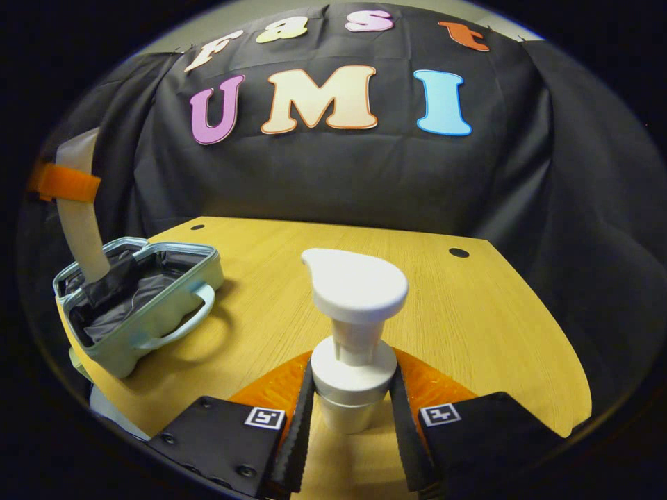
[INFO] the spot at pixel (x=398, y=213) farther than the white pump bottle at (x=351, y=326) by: 0.597 m
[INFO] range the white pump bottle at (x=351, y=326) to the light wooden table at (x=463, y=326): 0.294 m
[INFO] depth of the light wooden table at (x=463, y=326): 0.281 m
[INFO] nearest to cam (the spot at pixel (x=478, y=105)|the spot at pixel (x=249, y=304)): the spot at pixel (x=249, y=304)
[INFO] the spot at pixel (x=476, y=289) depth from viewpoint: 0.370 m
